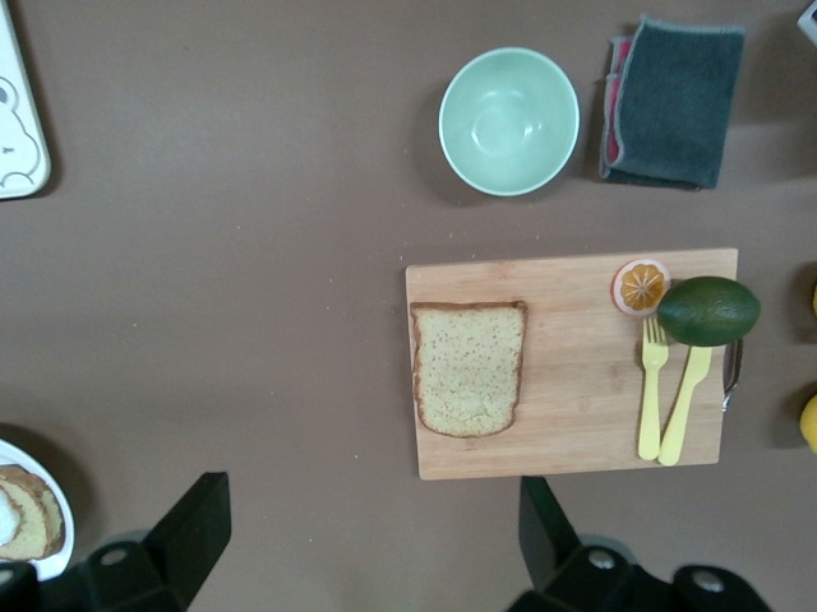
To slide the cutting board at (582, 375) toward the centre of the photo, which side of it should I push, right or left?
right
Would a gripper starting at the left edge of the image have more or less risk of hitting the cutting board at (582, 375) than one at the right edge?
less
